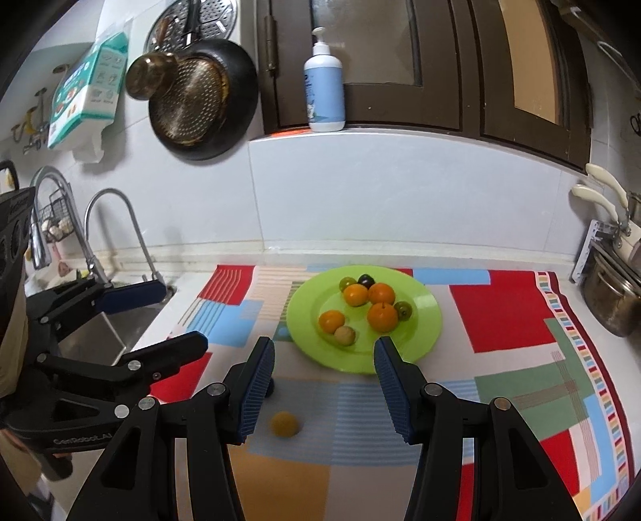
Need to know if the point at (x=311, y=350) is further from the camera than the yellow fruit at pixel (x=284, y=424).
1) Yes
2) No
1)

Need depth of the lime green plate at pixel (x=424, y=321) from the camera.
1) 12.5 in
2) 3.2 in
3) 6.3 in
1)

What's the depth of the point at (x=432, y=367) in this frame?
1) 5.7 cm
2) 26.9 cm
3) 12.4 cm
2)

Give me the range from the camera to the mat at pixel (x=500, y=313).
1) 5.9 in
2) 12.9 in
2)

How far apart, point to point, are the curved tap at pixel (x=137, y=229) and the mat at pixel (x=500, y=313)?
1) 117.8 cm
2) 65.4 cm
2)

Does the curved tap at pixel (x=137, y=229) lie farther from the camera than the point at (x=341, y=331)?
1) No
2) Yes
2)

